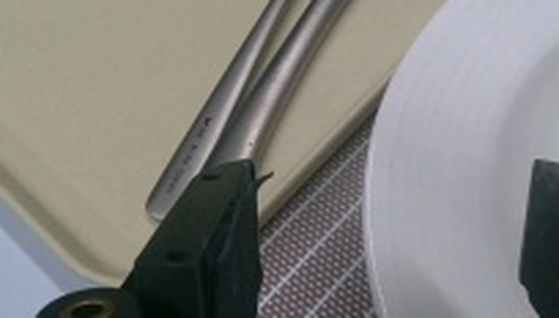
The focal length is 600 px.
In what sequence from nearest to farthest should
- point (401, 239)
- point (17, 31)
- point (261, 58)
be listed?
point (401, 239), point (261, 58), point (17, 31)

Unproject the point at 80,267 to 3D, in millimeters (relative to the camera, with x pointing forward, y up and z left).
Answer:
(173, -31, 55)

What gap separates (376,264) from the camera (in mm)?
129

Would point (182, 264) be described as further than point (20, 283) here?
No

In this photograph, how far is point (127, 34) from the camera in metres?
0.24

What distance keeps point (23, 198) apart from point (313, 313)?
10.1 cm

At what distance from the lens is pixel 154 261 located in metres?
0.07

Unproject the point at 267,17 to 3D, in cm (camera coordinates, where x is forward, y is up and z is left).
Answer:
(22.4, 5.2, 0.4)

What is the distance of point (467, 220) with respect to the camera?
13.6cm

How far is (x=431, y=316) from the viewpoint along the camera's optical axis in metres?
0.12

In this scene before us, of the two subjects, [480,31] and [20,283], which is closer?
[480,31]

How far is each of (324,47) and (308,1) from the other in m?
0.03

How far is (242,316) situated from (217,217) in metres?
0.01

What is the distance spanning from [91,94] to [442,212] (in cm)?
14.4

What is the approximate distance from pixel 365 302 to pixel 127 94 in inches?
4.64

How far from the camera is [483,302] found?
125 mm

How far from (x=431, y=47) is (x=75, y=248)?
120 millimetres

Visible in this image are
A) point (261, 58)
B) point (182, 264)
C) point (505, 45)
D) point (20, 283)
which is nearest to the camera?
point (182, 264)

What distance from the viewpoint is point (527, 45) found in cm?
16.2

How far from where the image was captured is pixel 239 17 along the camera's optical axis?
0.23m

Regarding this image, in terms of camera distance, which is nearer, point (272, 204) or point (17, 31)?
point (272, 204)

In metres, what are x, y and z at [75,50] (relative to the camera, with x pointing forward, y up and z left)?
(0.243, 0.042, 0.078)

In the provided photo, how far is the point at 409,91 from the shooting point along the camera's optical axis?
0.15m
